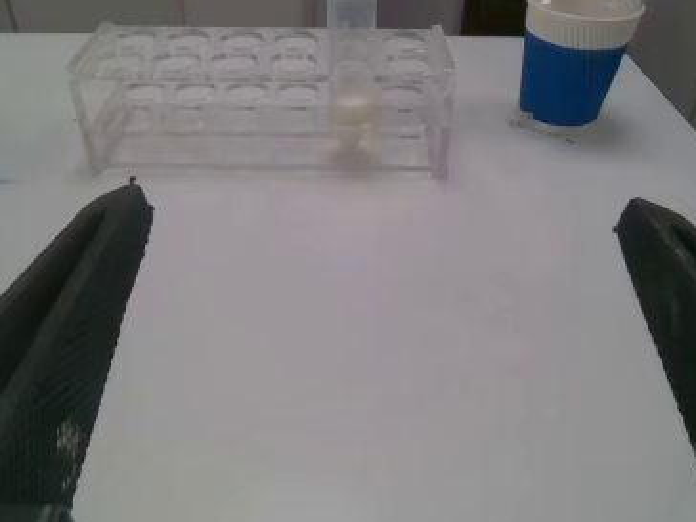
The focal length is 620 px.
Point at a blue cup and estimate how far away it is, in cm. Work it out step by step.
Location: (586, 14)
Opposite edges: (524, 53), (620, 60)
Span in the image = sqrt((620 - 524)^2 + (60 - 53)^2) = 96 px
Actual span ≈ 6.3 cm
Distance = focal length * actual span / span in the image = 620 * 6.3 / 96 = 40.7 cm
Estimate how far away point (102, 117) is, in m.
0.41
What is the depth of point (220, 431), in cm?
26.7
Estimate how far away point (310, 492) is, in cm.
24.6
